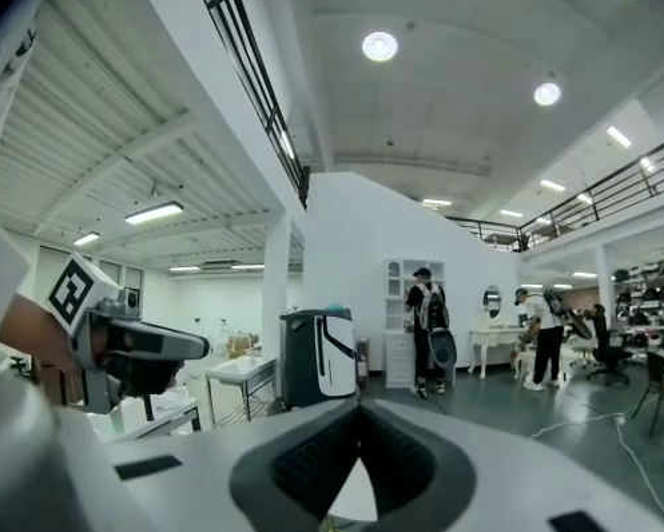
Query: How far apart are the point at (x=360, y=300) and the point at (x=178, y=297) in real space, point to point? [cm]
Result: 596 centimetres.
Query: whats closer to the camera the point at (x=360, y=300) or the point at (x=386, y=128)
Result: The point at (x=360, y=300).
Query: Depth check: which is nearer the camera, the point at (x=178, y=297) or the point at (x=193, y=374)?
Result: The point at (x=193, y=374).
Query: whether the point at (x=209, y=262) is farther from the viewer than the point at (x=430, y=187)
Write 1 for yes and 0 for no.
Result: 0
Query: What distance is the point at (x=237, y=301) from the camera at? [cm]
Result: 549 centimetres.
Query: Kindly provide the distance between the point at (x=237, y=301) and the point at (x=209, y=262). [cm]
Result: 130 centimetres.
